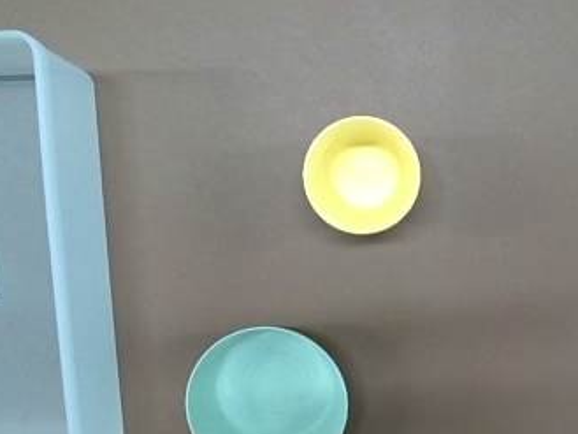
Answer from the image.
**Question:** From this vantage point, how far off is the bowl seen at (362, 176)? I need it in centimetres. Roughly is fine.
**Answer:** 52cm.

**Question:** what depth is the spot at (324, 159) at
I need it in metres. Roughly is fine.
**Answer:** 0.50m.

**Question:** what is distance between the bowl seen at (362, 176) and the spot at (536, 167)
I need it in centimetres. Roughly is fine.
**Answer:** 13cm.

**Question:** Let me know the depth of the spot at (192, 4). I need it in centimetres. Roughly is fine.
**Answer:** 53cm.

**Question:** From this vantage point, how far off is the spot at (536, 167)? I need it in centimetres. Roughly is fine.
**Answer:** 51cm.

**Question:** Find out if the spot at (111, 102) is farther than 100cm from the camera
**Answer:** No.

